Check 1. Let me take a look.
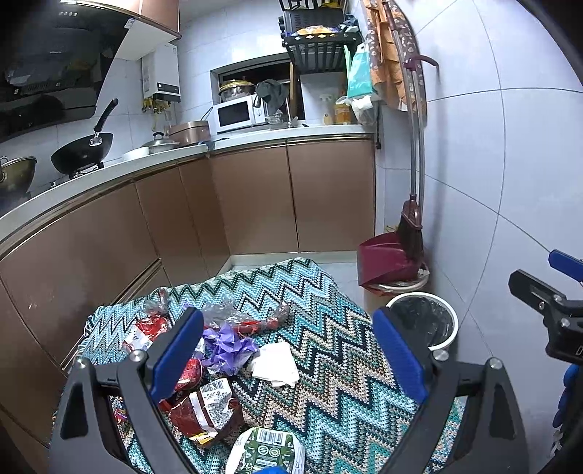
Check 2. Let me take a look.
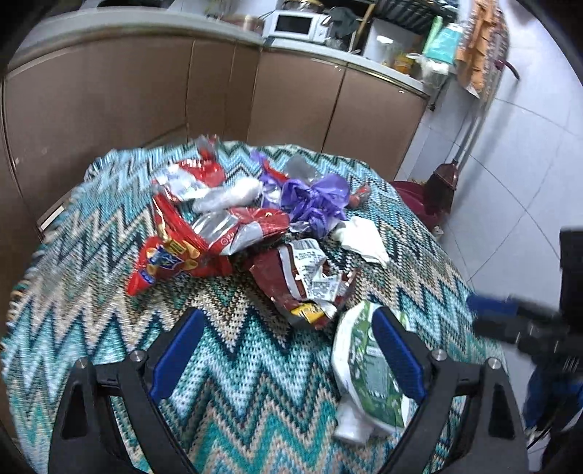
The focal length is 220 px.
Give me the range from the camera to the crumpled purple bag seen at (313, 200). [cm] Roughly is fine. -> 25
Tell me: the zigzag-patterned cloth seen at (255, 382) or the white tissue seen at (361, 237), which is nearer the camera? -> zigzag-patterned cloth
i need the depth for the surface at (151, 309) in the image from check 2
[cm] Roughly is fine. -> 16
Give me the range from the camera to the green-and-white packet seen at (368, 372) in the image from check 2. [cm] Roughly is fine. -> 15
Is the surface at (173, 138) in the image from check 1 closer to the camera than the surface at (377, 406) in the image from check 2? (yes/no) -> No
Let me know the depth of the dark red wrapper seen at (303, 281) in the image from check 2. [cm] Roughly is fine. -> 20
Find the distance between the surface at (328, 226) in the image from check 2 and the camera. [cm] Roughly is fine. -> 26
